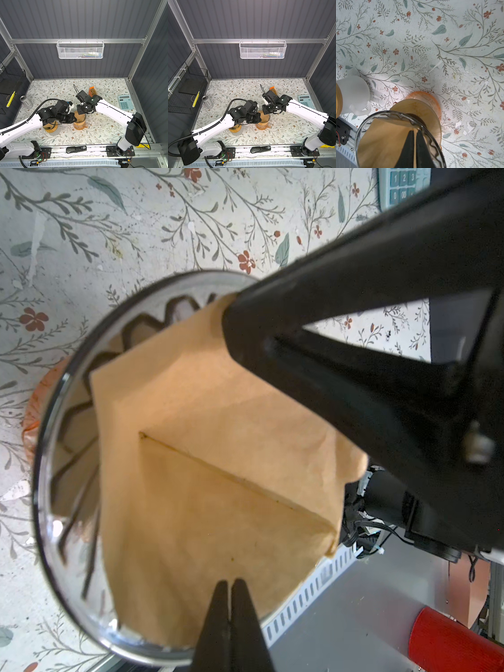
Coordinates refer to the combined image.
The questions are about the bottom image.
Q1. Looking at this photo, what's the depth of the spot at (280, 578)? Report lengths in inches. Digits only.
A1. 4.5

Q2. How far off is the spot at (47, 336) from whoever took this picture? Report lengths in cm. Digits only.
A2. 18.3

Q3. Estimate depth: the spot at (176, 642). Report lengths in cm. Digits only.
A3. 8.3

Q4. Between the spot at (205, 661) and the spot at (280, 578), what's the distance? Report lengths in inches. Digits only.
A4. 2.2

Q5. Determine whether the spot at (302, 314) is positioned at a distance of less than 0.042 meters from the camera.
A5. no

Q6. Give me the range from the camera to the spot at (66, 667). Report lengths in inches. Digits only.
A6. 8.2

